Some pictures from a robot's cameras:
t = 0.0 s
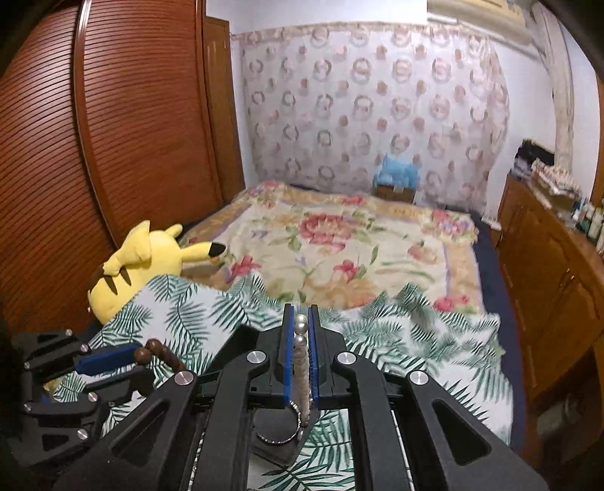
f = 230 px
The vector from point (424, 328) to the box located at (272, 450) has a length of 48 centimetres.
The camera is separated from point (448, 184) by 158 centimetres.
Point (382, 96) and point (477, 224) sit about 120 centimetres from each other.
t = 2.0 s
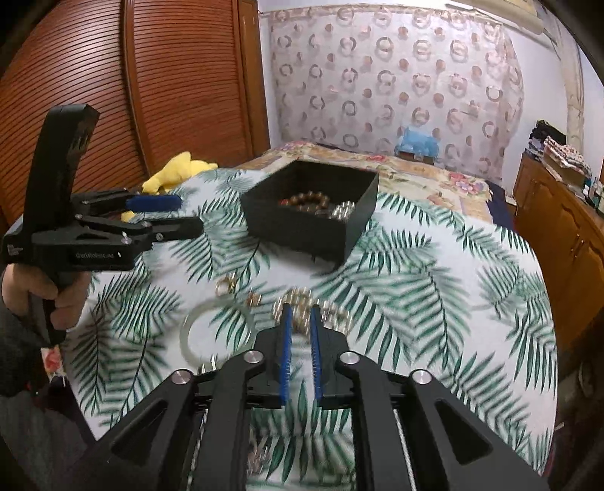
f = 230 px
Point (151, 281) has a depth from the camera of 24 centimetres.
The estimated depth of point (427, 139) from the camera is 158 centimetres.
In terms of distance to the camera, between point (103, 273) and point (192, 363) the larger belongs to point (103, 273).
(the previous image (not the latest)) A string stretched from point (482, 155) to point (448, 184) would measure 41 centimetres.
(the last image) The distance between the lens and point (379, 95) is 157 centimetres.
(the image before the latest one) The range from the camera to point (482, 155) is 130 centimetres.
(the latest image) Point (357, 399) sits 6 centimetres from the camera.
